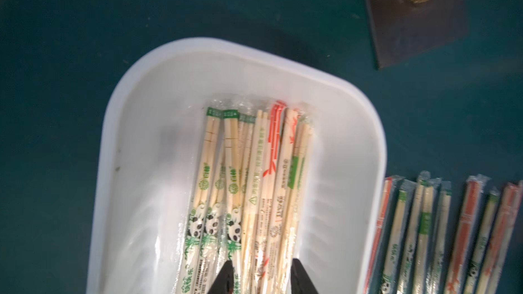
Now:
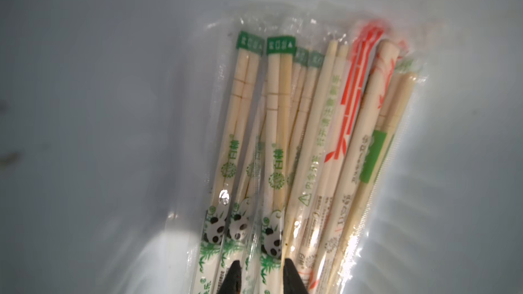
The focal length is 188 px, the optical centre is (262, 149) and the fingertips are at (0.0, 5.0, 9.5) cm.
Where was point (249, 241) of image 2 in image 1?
[220, 234]
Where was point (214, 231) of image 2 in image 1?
[195, 227]
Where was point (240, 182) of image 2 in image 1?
[212, 192]
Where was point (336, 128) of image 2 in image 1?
[267, 156]
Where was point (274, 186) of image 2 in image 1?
[232, 192]
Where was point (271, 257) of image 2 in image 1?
[234, 242]
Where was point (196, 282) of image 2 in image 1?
[182, 269]
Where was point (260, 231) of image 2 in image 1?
[225, 224]
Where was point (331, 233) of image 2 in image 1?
[272, 223]
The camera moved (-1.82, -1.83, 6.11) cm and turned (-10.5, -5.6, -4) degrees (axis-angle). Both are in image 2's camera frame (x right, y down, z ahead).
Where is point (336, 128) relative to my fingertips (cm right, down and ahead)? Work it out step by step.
Match in image 1: (267, 156)
Lens distortion: small
Corrected for the turn = (267, 156) rotated by (10.5, 5.6, 4) degrees = (286, 122)
Shift in x = 286 − 336 = -50 px
Pixels from centre = 286 − 262 = 24 px
Depth = (focal length × move right − pixels from centre × move ahead) / shift = (188 × (-1.82) − 24 × 6.11) / (-50) = (-342.16 − 146.64) / (-50) = -488.8 / (-50) = 9.8 cm
Right of the camera = (x − centre x) × depth / focal length = (336 − 262) × 9.8 / 188 = 3.9 cm
Down from the camera = (y − centre y) × depth / focal length = (128 − 149) × 9.8 / 188 = -1.1 cm
Offset = (right, down, depth) − fingertips = (3.9, -1.1, 9.8) − (0.0, 5.0, 9.5) = (3.9, -6.1, 0.3) cm
Would closing now pinch that exact spot? no
